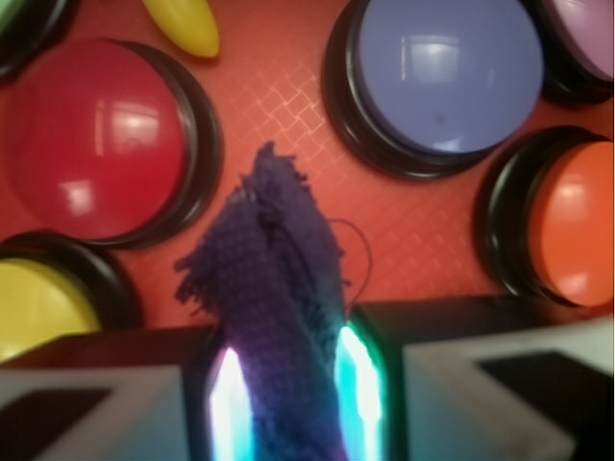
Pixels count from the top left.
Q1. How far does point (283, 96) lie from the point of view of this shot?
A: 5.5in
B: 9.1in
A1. A

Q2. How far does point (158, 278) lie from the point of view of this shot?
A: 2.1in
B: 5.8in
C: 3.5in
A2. B

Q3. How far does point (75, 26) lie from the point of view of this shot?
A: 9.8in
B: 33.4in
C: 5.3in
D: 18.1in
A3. C

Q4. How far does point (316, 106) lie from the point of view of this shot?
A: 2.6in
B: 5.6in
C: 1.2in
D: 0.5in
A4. B

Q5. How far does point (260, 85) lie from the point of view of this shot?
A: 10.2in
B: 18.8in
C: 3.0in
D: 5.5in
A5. D

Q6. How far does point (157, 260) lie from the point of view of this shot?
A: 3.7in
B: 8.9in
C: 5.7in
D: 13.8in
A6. C

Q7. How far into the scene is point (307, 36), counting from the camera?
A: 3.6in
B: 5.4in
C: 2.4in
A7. B

